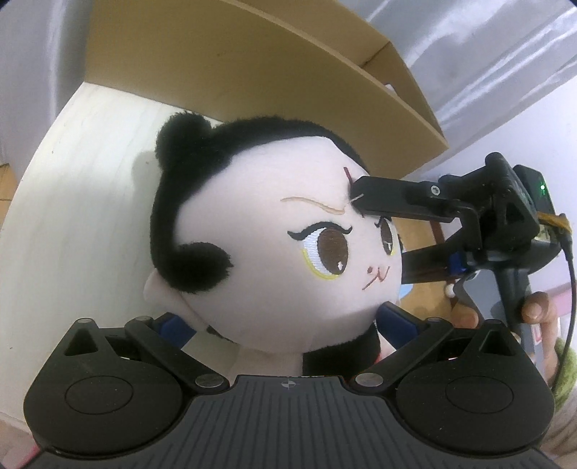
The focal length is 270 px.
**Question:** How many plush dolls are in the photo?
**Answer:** One

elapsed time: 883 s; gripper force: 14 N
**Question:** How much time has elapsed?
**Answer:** The elapsed time is 883 s.

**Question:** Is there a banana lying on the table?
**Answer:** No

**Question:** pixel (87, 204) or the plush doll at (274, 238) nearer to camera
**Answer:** The nearer one is the plush doll at (274, 238).

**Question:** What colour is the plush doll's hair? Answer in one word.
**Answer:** Black

